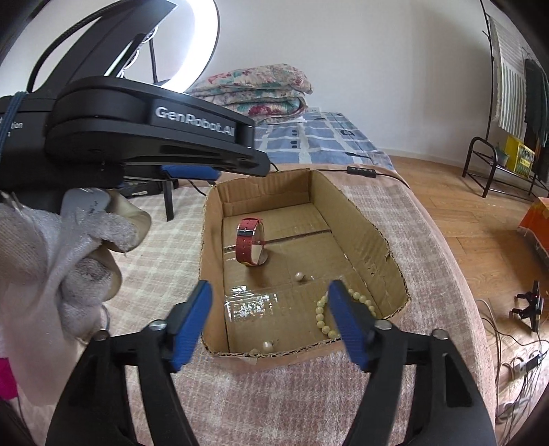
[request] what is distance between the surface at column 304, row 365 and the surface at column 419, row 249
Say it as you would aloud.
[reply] twenty-two centimetres
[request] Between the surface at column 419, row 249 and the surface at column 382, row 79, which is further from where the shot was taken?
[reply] the surface at column 382, row 79
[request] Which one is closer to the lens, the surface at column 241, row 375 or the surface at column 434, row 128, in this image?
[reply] the surface at column 241, row 375
